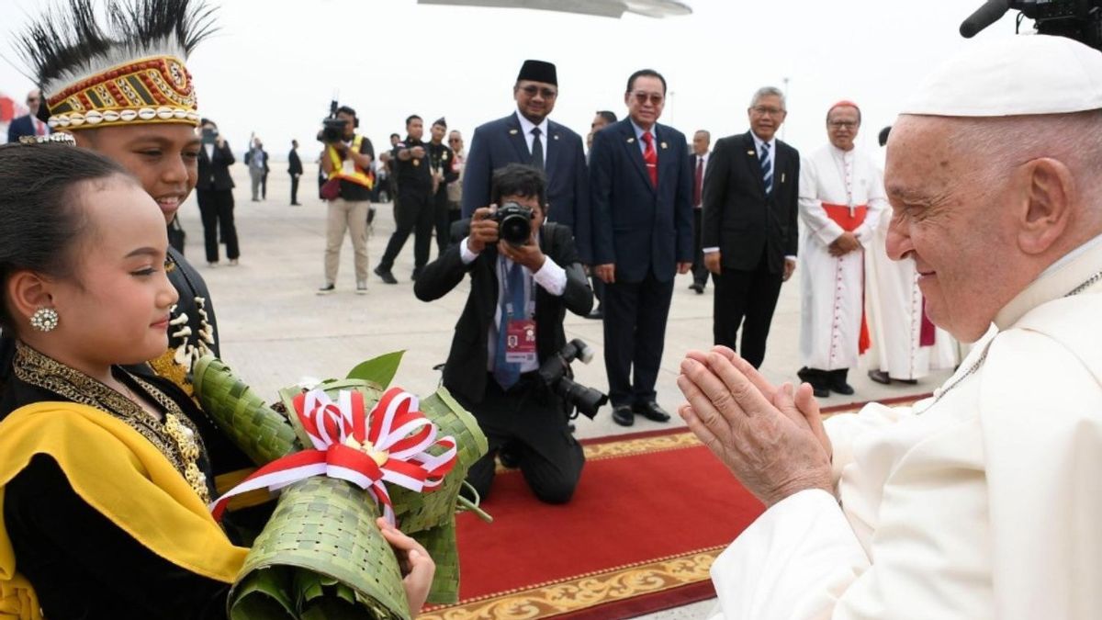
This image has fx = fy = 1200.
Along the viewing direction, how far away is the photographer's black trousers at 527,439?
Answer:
14.5 ft.
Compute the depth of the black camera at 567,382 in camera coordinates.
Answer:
14.6 ft.
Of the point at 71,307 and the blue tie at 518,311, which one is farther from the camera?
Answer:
The blue tie at 518,311.
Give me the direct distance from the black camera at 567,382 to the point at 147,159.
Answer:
6.7 ft.
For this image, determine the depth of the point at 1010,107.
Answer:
7.7 ft.
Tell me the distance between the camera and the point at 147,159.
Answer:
9.0 ft.
